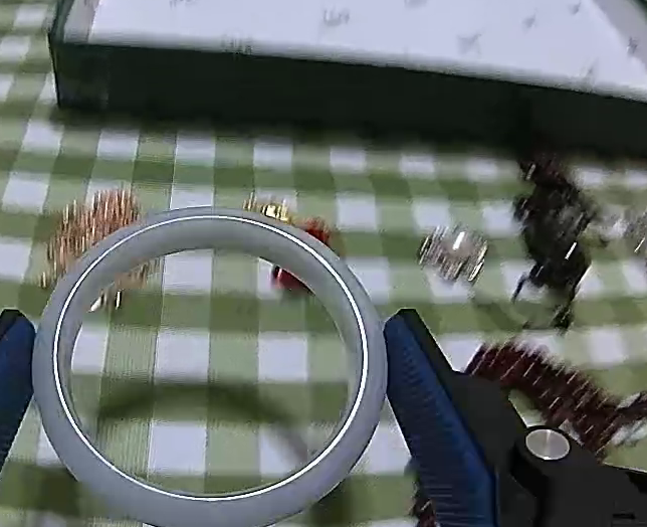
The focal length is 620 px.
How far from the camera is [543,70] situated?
12.02 inches

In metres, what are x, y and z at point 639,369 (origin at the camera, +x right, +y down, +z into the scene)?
(0.114, 0.041, 0.200)

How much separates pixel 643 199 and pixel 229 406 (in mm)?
207

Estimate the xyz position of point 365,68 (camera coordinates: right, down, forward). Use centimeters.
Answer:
(1.6, -6.9, 21.7)

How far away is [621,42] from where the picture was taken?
35.0 centimetres

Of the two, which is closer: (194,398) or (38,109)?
(194,398)

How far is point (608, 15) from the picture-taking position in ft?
1.199

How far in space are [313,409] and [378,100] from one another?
4.77 inches

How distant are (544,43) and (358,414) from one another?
285mm

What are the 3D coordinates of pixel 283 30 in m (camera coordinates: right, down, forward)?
(-0.017, -0.109, 0.277)

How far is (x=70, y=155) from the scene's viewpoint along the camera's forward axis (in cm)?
20.5

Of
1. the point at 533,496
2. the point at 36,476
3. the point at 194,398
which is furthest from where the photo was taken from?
the point at 194,398

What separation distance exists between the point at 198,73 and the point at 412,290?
0.349ft

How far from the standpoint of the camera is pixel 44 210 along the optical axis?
189 mm

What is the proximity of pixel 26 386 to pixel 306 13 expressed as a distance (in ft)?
0.810

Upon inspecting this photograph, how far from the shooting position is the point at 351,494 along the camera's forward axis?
0.156 metres

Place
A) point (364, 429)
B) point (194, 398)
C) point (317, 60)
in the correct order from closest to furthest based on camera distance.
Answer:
1. point (364, 429)
2. point (194, 398)
3. point (317, 60)

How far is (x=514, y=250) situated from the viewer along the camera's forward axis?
22.2 cm

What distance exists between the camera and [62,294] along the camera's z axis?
11.5 centimetres

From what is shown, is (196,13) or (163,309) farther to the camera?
(196,13)

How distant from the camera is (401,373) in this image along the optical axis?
0.108 meters

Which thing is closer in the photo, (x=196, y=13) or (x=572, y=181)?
(x=572, y=181)
